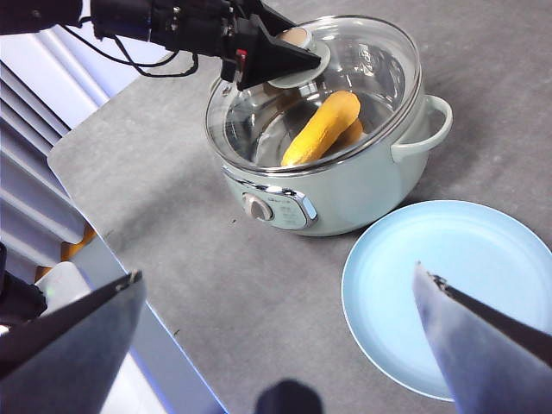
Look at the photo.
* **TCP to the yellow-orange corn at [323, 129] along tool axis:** 13.6 inches
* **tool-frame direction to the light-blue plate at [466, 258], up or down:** down
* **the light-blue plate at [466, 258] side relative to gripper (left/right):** right
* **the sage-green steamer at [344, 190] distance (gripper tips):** 10.2 inches
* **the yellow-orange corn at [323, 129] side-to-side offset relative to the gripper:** right by 1.9 inches
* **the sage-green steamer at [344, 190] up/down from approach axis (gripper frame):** down by 2.0 inches
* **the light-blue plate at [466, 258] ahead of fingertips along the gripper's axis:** 9.4 inches
